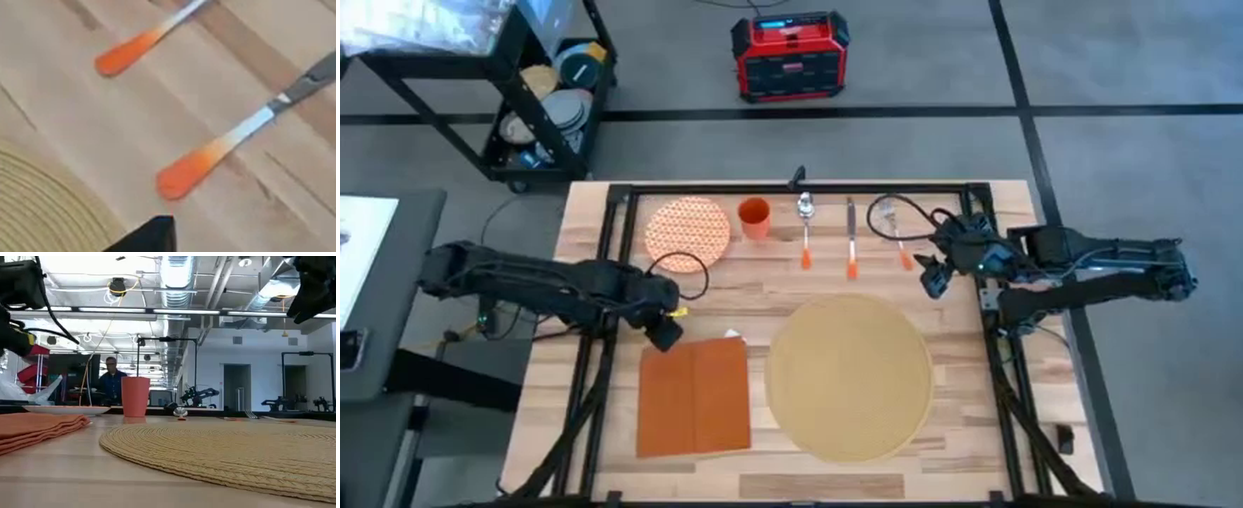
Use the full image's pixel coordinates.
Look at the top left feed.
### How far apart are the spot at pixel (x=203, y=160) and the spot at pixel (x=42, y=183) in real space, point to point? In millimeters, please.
The 3D distance between the spot at pixel (x=203, y=160) and the spot at pixel (x=42, y=183) comes to 112 millimeters.

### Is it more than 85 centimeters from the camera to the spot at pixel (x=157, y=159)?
no

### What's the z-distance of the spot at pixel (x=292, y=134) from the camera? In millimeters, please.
The camera is separated from the spot at pixel (x=292, y=134) by 360 millimeters.

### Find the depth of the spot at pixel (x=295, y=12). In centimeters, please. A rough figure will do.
The spot at pixel (x=295, y=12) is at a depth of 42 centimeters.

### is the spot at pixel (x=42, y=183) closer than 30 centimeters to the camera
no

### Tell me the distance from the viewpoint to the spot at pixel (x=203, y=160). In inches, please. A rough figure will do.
The range from the camera to the spot at pixel (x=203, y=160) is 14 inches.

